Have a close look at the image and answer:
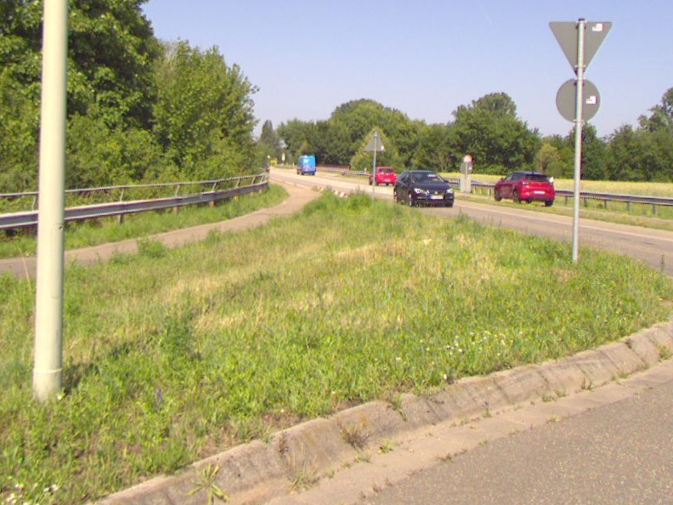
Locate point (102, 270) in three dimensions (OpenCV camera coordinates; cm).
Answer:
(-354, 27, 1250)

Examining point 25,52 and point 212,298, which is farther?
point 25,52

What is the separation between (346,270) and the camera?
1158 cm

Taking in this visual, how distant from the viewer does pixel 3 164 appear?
61.3ft

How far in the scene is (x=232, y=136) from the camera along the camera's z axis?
41693 mm

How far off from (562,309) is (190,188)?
19.6 metres

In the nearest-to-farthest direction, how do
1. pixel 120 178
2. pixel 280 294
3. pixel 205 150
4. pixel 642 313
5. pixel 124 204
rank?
pixel 642 313
pixel 280 294
pixel 124 204
pixel 120 178
pixel 205 150

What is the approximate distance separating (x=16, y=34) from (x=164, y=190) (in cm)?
980

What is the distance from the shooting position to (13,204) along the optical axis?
17.3 m

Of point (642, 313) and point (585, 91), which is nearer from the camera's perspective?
point (642, 313)

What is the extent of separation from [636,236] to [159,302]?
552 inches

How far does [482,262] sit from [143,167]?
682 inches

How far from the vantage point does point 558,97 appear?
11.7 m

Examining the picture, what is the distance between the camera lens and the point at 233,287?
10387 mm

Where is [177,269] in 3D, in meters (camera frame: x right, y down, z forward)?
(-2.51, 0.27, 13.15)

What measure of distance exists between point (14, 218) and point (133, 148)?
980 cm

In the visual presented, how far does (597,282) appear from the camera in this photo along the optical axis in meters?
10.1

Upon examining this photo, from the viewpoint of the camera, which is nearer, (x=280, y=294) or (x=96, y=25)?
(x=280, y=294)

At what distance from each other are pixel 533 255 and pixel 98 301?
6089mm

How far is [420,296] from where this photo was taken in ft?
28.7

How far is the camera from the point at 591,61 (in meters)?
11.7

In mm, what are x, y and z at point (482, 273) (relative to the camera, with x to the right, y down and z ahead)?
(1791, 230, 10838)

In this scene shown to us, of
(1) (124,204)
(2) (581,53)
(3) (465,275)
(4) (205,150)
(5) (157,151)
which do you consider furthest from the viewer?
(4) (205,150)
